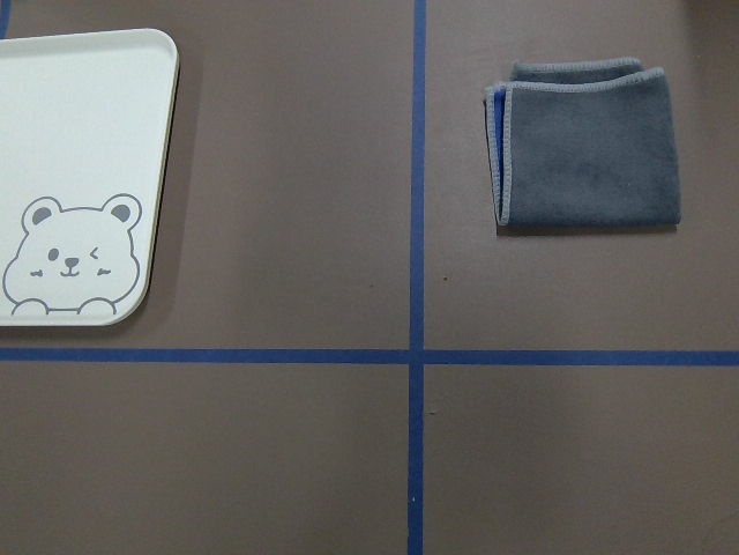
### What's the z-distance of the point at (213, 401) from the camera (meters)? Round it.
0.38 meters.

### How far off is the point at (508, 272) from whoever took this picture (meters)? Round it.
0.38 meters.

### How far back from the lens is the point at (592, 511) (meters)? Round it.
0.34 meters.

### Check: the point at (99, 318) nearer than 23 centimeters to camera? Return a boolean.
False

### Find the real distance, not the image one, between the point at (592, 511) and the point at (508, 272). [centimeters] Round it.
16 centimeters.

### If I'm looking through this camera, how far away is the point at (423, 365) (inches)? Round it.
15 inches.

